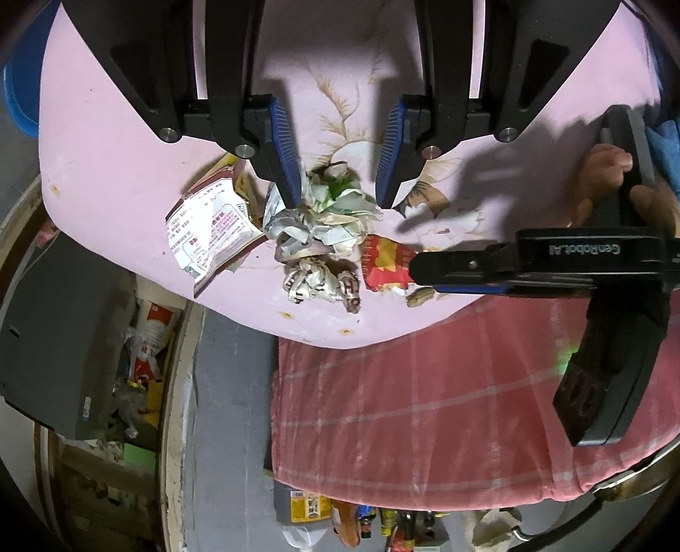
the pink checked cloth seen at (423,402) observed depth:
28.7 cm.
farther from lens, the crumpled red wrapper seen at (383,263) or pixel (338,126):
The crumpled red wrapper seen at (383,263).
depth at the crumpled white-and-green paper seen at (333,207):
12.7 cm.
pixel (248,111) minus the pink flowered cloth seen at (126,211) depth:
-8.8 cm.
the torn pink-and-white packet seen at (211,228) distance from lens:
13.4 cm.
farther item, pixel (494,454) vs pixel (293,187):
Pixel (494,454).
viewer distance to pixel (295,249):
15.3 cm.
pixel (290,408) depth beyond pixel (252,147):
42.0 cm.
